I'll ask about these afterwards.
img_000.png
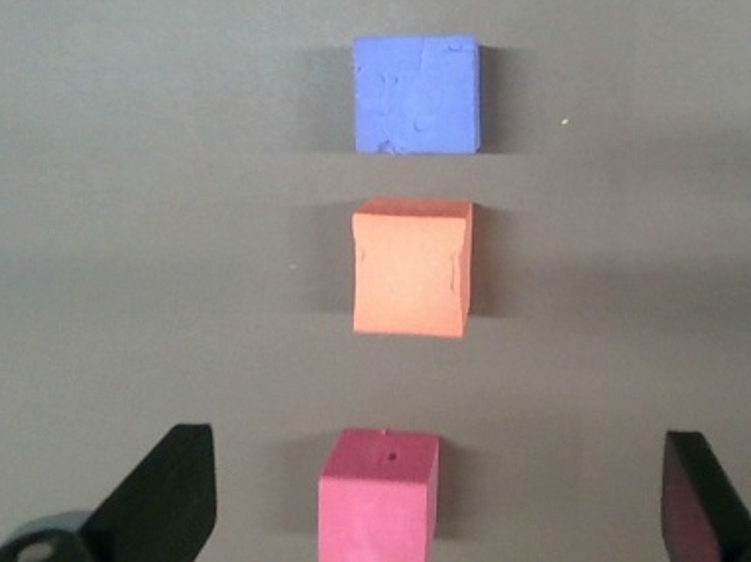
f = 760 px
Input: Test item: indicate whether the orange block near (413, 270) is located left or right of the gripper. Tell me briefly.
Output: Left, I think.
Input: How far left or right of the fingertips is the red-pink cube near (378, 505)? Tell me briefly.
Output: About 5.0 centimetres left, I think.
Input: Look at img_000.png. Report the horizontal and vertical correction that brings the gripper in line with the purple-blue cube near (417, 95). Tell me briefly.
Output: The move is 2.5 centimetres left and 8.8 centimetres up.
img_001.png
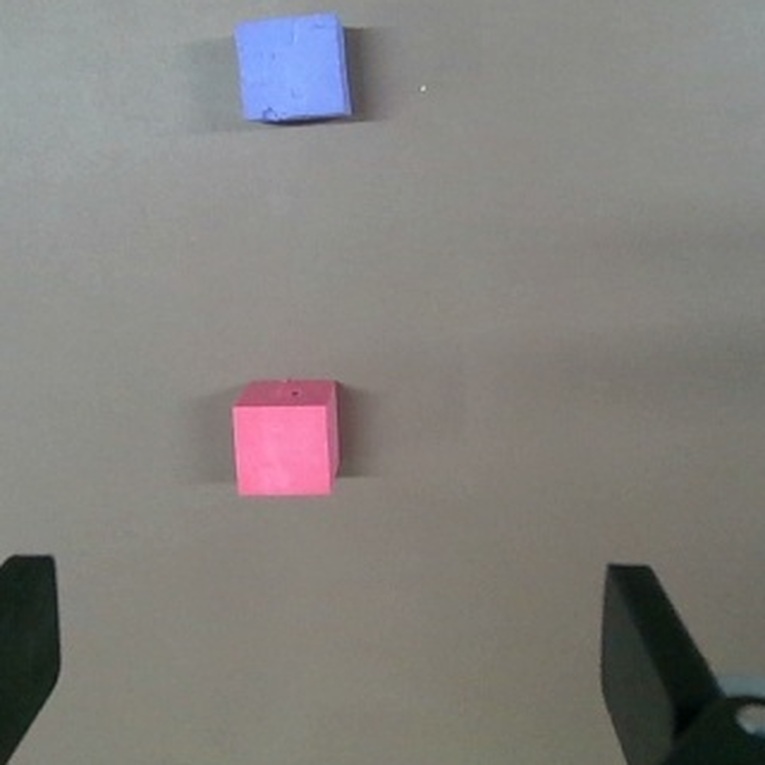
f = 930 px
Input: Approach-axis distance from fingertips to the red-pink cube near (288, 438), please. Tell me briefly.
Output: Looks like 42.1 centimetres.
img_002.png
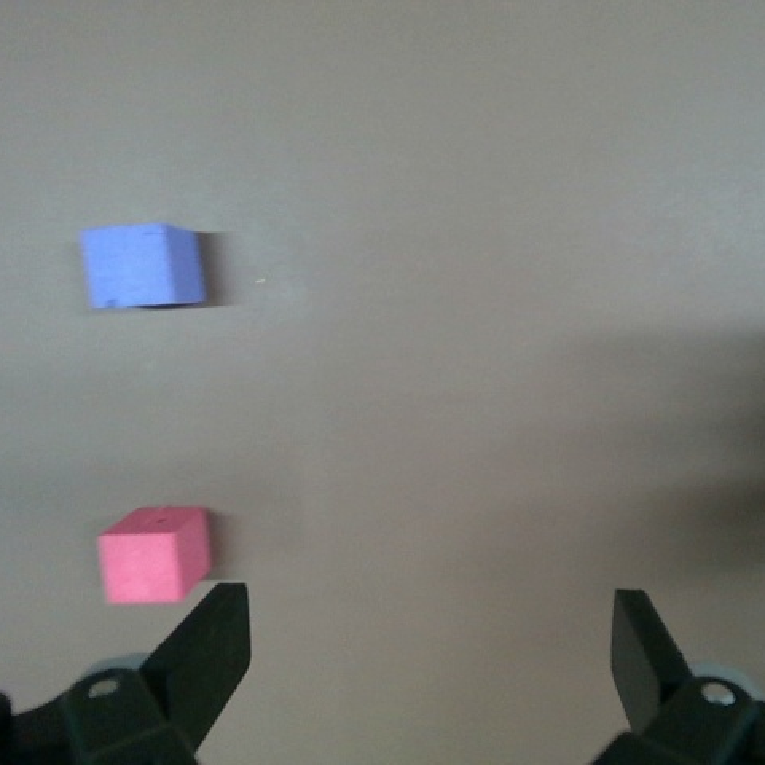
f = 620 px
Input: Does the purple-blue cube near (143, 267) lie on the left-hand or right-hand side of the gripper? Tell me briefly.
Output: Left, as far as I can tell.
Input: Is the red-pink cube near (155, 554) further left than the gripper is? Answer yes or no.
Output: Yes
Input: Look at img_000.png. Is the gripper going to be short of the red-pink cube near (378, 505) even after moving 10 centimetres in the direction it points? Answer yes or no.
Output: Yes
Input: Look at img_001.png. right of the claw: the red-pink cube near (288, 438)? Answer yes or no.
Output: No
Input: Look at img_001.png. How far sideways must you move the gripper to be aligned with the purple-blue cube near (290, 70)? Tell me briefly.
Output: It comes to 5.0 centimetres left.
